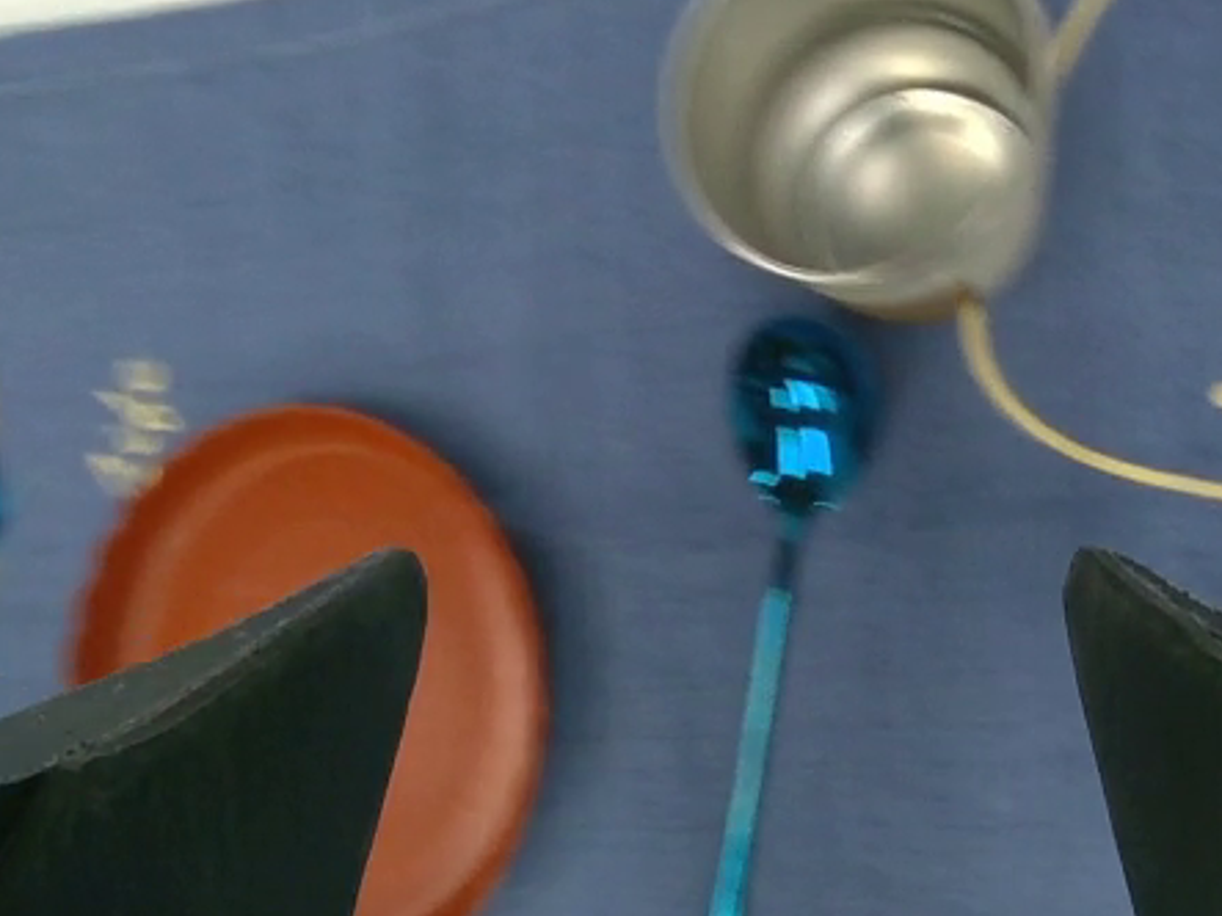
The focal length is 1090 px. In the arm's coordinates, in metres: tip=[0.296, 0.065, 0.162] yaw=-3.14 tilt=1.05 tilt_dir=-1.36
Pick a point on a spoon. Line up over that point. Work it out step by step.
Spoon: pixel (804, 390)
Going straight down, the gripper lands at: (925, 580)
Offset right in the picture ≈ -0.025 m
Offset up in the picture ≈ 0.047 m
Picture right, in the arm's axes = (cos(yaw), sin(yaw)) = (cos(-3.14), sin(-3.14)) = (-1.000, -0.002)
Picture up, in the arm's axes = (-sin(yaw), cos(yaw)) = (0.002, -1.000)
Move = offset right × picture right + offset up × picture up = -0.025 × (-1.000, -0.002) + 0.047 × (0.002, -1.000) = (0.025, -0.047) m
New position = tip + move = (0.296, 0.065) + (0.025, -0.047) = (0.321, 0.018) m
Length of the move = √(0.025² + (-0.047)²) = 0.053 m
Lined up to begin with (within 0.02 m)? 0.053 ≥ 0.02, so no
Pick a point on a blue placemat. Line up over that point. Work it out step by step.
Blue placemat: pixel (379, 191)
Going straight down, the gripper lands at: (925, 580)
Offset right in the picture ≈ -0.170 m
Offset up in the picture ≈ 0.120 m
Picture right, in the arm's axes = (cos(yaw), sin(yaw)) = (cos(-3.14), sin(-3.14)) = (-1.000, -0.002)
Picture up, in the arm's axes = (-sin(yaw), cos(yaw)) = (0.002, -1.000)
Move = offset right × picture right + offset up × picture up = -0.170 × (-1.000, -0.002) + 0.120 × (0.002, -1.000) = (0.170, -0.120) m
New position = tip + move = (0.296, 0.065) + (0.170, -0.120) = (0.466, -0.055) m
Length of the move = √(0.170² + (-0.120)²) = 0.208 m
Lined up to begin with (within 0.02 m)? 0.208 ≥ 0.02, so no
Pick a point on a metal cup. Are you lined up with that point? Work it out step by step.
Metal cup: pixel (859, 86)
Going straight down, the gripper lands at: (925, 580)
Offset right in the picture ≈ -0.012 m
Offset up in the picture ≈ 0.127 m
Picture right, in the arm's axes = (cos(yaw), sin(yaw)) = (cos(-3.14), sin(-3.14)) = (-1.000, -0.002)
Picture up, in the arm's axes = (-sin(yaw), cos(yaw)) = (0.002, -1.000)
Move = offset right × picture right + offset up × picture up = -0.012 × (-1.000, -0.002) + 0.127 × (0.002, -1.000) = (0.012, -0.127) m
New position = tip + move = (0.296, 0.065) + (0.012, -0.127) = (0.308, -0.062) m
Length of the move = √(0.012² + (-0.127)²) = 0.128 m
Lined up (within 0.02 m)? 0.128 ≥ 0.02, so no
